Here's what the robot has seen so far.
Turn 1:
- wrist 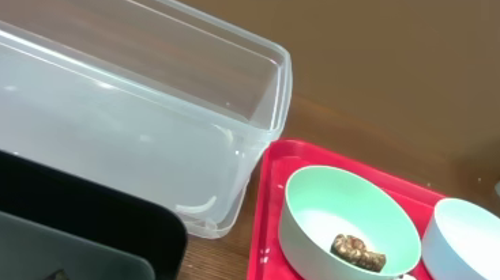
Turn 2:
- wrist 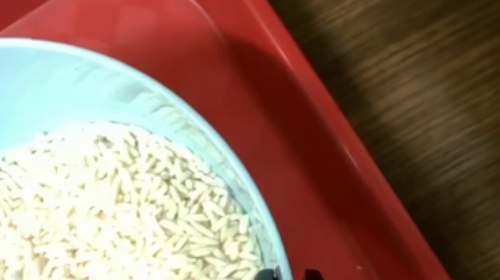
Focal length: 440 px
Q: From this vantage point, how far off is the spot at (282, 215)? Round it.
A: 13 centimeters
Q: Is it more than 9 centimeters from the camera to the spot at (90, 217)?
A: yep
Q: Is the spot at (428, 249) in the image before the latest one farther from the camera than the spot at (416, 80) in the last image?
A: yep
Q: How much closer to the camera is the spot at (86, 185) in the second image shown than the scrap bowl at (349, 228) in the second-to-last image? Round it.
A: 26 centimeters
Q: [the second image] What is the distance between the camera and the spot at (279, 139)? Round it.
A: 13 centimeters
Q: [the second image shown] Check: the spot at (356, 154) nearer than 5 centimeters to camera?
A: nope
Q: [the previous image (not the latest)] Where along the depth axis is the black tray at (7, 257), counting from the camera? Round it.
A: 27 centimeters
